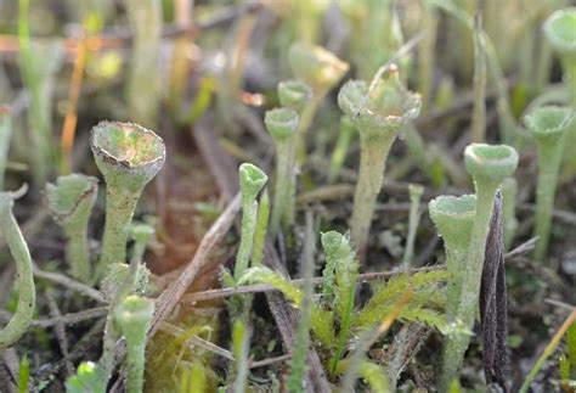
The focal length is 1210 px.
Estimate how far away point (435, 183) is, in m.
0.121
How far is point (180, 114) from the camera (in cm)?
13.5
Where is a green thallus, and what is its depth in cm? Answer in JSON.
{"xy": [486, 187], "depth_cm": 9.0}
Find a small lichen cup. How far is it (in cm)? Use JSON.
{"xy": [374, 140], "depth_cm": 10.2}
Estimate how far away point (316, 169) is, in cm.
12.4
